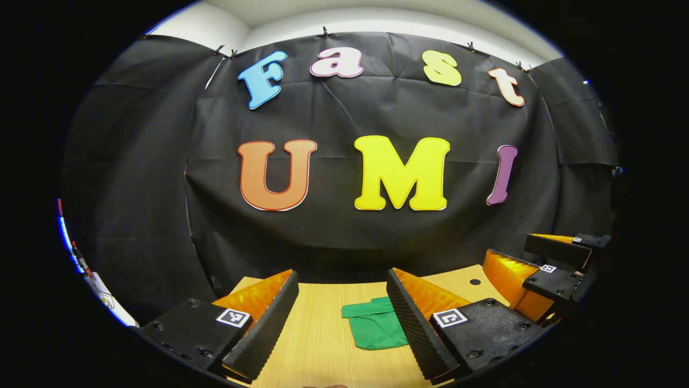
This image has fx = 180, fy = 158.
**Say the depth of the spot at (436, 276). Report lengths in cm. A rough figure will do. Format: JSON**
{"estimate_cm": 57}

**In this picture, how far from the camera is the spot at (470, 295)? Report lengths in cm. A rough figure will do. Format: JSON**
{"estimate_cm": 40}

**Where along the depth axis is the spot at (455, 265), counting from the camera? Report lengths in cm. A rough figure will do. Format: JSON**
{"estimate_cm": 64}

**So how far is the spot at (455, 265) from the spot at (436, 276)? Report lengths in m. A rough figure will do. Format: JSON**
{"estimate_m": 0.17}

